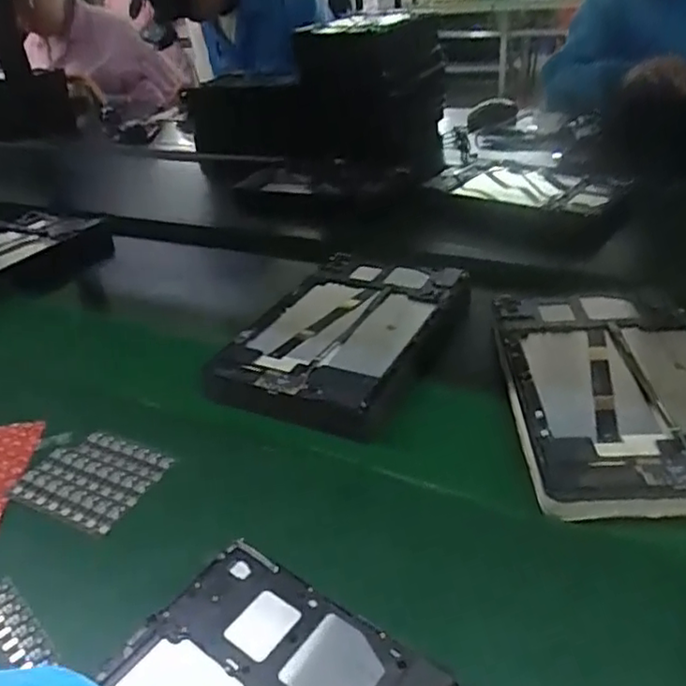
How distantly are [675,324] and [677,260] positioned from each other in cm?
47.4

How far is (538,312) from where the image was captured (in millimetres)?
540

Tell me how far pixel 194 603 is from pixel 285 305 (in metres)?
0.315

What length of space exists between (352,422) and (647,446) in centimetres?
19.2

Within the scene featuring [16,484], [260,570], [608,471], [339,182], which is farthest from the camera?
[339,182]

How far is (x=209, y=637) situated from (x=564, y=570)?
0.215 meters

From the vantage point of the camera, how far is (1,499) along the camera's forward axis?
43.1 cm

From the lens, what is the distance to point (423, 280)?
24.05 inches

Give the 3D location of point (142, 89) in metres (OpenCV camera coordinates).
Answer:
(-0.599, -0.759, 1.893)

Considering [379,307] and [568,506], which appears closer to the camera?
[568,506]

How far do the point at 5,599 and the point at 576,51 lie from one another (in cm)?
126.4

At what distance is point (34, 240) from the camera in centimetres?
83.8

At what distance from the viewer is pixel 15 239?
2.804 feet

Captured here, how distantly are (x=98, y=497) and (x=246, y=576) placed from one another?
14.0 cm

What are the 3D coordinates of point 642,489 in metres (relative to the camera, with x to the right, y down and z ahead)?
(0.174, 0.085, 0.368)

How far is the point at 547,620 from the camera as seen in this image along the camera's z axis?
15.44 inches

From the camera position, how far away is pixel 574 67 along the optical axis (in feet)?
3.955

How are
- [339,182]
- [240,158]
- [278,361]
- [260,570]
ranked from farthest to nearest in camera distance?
[240,158] > [339,182] > [278,361] > [260,570]

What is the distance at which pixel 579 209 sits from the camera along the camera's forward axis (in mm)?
736

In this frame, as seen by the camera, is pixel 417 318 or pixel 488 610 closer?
pixel 488 610

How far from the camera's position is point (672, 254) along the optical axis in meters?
0.925

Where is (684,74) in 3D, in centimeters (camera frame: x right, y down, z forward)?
(54.4, -42.8, 100.7)

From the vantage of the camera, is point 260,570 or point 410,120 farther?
point 410,120
